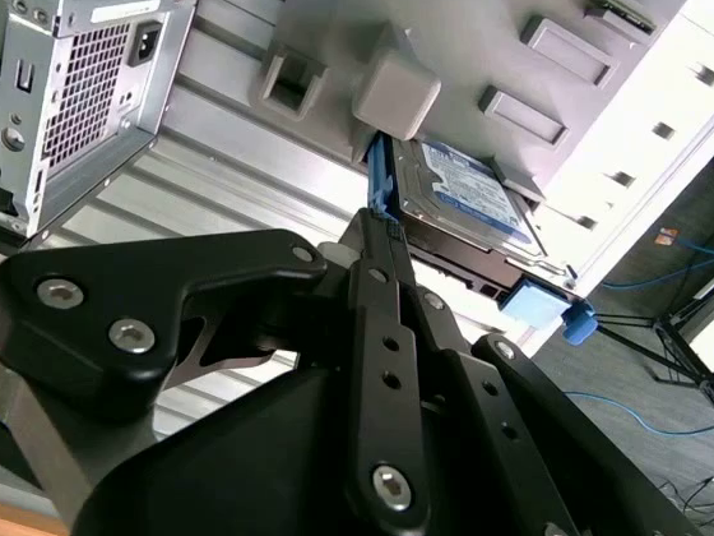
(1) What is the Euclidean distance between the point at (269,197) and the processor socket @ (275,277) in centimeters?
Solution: I don't see the processor socket anywhere in the frame.
